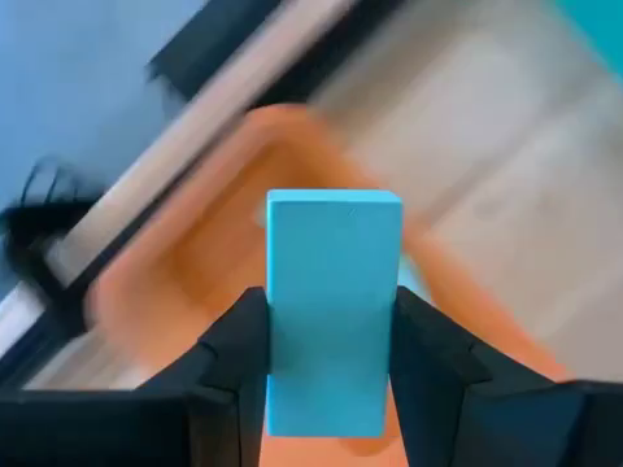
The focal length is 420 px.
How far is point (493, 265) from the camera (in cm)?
23.0
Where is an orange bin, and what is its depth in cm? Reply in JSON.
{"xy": [186, 266], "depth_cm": 24.2}
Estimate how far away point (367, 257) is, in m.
0.091
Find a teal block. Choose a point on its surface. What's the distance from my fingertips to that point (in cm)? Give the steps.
Where the fingertips would meet: pixel (327, 311), depth: about 11.0 cm
Teal block: pixel (332, 227), depth: about 9.0 cm
Forward = object depth - fingertip depth = 9.0 - 11.0 = -2.0 cm
Right of the fingertips: about -0.1 cm
Down from the fingertips: about -2.1 cm
Distance = sqrt(forward^2 + right^2 + down^2) = sqrt((-2.0)^2 + (-0.1)^2 + (-2.1)^2) = 2.9 cm
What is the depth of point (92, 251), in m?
0.243
